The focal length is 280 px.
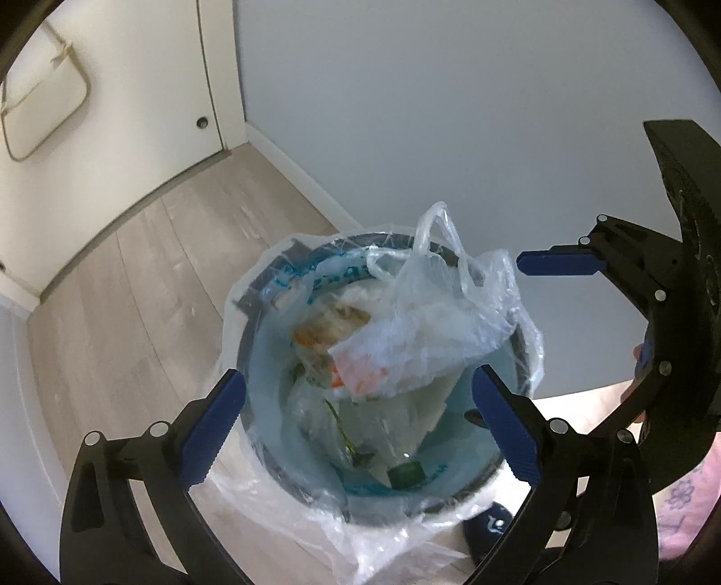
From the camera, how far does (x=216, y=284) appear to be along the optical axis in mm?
501

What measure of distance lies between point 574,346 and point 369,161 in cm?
38.9

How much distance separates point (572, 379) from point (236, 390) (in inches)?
16.14

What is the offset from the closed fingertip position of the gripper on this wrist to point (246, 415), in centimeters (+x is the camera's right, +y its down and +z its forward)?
(-7.1, 4.0, 2.3)

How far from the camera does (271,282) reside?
0.19 metres

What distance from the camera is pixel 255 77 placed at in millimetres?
445

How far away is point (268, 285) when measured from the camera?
0.19 m

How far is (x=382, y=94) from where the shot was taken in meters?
0.28

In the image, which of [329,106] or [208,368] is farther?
[208,368]

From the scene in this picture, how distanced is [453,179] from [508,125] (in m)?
0.10

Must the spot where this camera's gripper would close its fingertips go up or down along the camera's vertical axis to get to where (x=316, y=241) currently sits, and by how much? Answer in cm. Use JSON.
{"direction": "up", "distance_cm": 7.6}

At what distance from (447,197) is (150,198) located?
0.74 metres

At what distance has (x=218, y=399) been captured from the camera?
0.09 meters

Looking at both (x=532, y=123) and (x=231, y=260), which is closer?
(x=532, y=123)

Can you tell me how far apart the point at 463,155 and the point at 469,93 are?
73 millimetres

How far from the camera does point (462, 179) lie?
280 mm

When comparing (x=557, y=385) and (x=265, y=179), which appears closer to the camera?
(x=557, y=385)

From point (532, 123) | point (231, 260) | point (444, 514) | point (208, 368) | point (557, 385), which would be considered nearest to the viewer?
point (444, 514)

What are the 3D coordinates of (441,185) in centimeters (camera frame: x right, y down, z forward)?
(10.1, -13.6, 31.0)

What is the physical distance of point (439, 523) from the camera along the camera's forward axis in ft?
0.42

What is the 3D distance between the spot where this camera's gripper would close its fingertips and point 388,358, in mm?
64

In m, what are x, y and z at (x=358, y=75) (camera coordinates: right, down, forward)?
(0.000, -0.288, 0.277)

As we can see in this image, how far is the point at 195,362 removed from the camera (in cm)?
43.4

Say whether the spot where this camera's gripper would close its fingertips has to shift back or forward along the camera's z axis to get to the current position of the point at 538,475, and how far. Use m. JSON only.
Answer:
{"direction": "back", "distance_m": 0.078}

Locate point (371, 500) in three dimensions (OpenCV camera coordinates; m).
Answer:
(0.008, 0.136, 0.148)

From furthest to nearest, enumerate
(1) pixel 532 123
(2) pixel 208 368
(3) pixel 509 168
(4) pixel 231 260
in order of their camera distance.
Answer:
(4) pixel 231 260
(2) pixel 208 368
(3) pixel 509 168
(1) pixel 532 123
